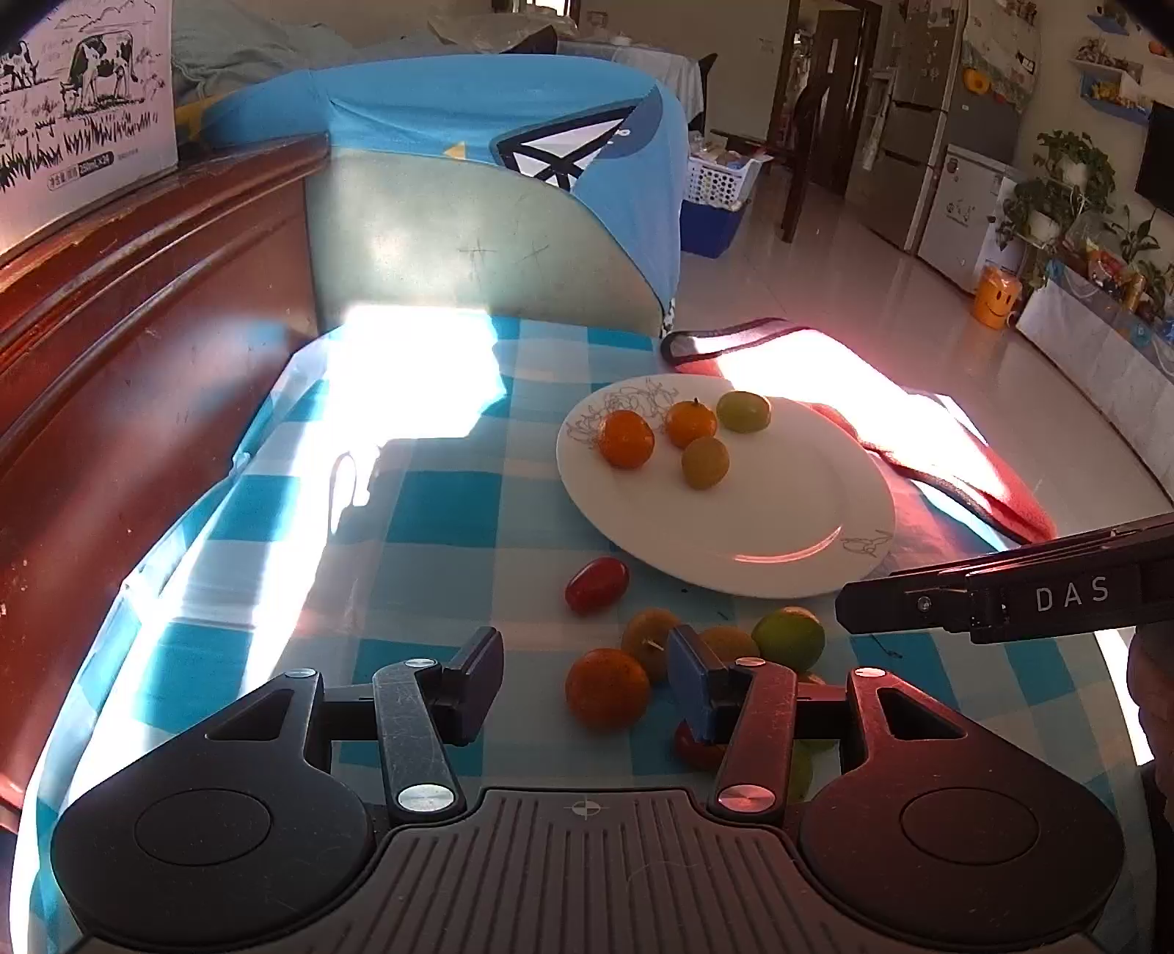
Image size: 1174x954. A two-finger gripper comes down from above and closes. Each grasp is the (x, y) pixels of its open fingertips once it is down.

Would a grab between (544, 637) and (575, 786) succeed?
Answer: No

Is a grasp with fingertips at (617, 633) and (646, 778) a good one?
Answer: Yes

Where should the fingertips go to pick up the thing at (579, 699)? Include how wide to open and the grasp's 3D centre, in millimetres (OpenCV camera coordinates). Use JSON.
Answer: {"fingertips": [[537, 685], [670, 718]], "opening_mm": 53, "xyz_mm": [5, 76, 203]}

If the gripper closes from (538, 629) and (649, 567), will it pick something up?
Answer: No

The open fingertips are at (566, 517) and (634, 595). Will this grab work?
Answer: No

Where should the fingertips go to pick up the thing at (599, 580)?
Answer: [[568, 558], [628, 633]]

